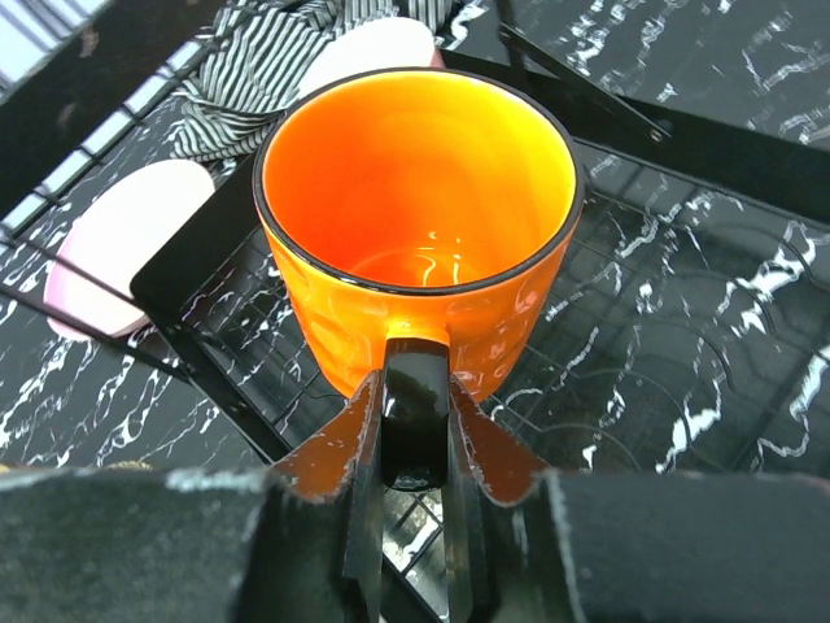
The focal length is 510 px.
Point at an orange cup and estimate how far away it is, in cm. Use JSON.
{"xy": [419, 194], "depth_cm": 18.4}
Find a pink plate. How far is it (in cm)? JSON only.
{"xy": [131, 221], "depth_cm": 52.6}
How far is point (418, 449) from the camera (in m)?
0.11
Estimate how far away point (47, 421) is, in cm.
44.3
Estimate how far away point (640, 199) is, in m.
0.33
